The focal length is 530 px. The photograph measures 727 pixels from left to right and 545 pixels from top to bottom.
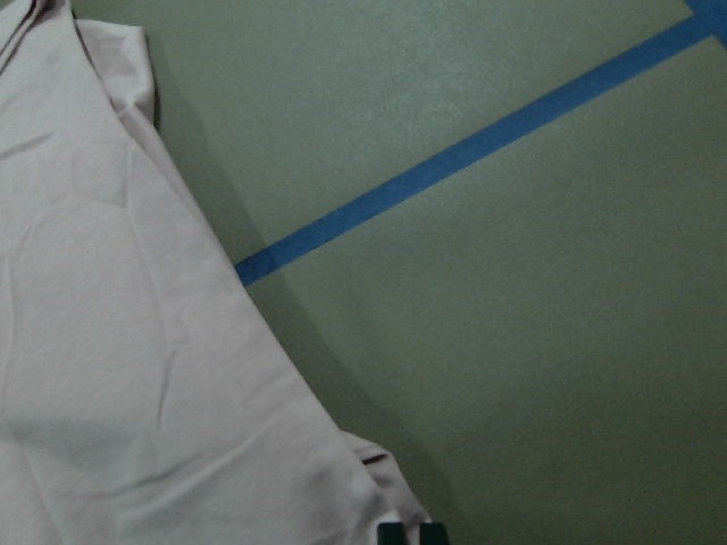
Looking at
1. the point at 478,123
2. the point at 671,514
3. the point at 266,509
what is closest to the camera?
the point at 671,514

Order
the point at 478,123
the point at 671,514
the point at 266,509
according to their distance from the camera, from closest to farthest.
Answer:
the point at 671,514
the point at 266,509
the point at 478,123

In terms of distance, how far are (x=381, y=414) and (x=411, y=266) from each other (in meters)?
0.052

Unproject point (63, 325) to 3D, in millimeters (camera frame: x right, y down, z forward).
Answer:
(-121, 22, 209)

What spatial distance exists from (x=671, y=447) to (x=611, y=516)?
0.088 feet

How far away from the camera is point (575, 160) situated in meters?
0.182

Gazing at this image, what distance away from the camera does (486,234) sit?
18.2 cm

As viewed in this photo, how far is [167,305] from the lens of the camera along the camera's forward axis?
7.86 inches

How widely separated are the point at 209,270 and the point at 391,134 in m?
0.086

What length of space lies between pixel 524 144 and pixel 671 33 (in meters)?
0.065

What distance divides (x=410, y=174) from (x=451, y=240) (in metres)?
0.030

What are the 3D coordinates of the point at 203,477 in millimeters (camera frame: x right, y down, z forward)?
(-55, 71, 179)

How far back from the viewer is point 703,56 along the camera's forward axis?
0.181m

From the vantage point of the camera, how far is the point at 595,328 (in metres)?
0.168

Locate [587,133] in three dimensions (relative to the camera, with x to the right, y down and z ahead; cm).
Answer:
(7.8, -4.8, 18.3)

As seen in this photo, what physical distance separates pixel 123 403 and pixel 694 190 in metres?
0.212

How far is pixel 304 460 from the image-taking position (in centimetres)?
17.1

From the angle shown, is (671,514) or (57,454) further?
(57,454)

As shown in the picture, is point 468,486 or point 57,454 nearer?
point 468,486

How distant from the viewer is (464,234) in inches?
7.25

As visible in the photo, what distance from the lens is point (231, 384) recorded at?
183 mm

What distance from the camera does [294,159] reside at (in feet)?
0.674

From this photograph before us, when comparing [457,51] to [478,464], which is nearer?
[478,464]
